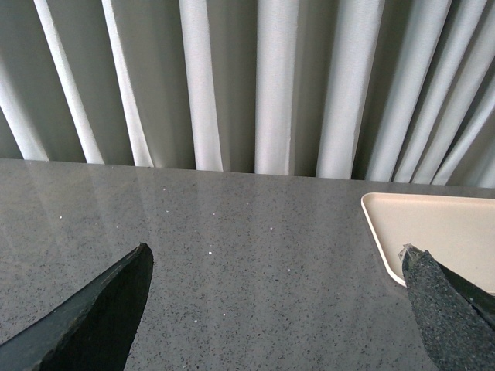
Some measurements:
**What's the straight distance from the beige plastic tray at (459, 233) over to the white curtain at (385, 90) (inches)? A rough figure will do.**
Going straight from the beige plastic tray at (459, 233) to the white curtain at (385, 90) covers 11 inches.

